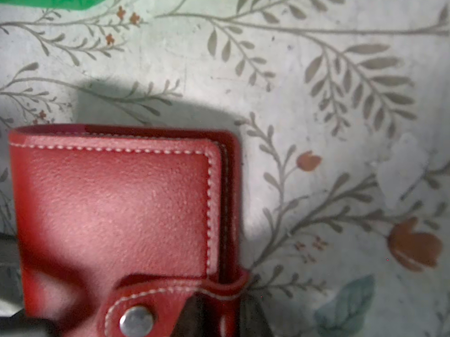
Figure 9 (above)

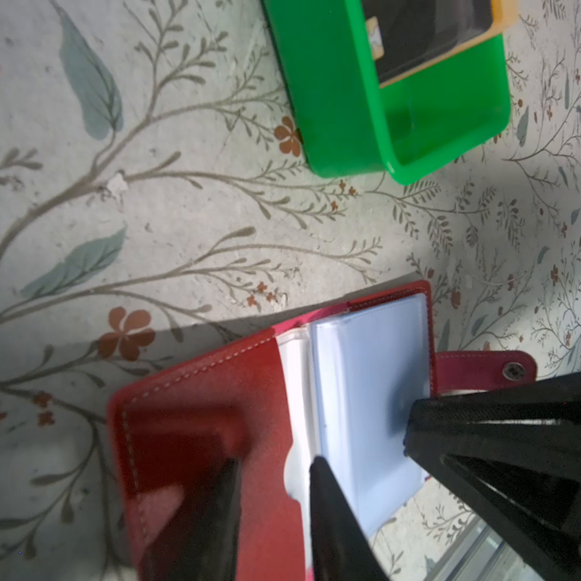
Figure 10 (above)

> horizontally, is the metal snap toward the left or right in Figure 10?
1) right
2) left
1)
